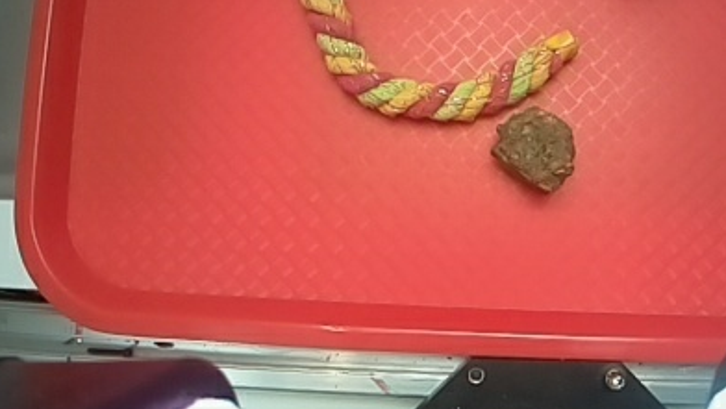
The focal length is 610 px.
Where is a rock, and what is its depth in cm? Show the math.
Pixel: (536, 147)
Edges: (499, 130), (574, 167)
Span in the image = sqrt((574 - 499)^2 + (167 - 130)^2) = 84 px
True span: about 3.6 cm
Distance from the camera = focal length * true span / span in the image = 610 * 3.6 / 84 = 26.1 cm
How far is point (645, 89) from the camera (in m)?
0.28
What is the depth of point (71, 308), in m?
0.28
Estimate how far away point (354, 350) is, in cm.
27.2
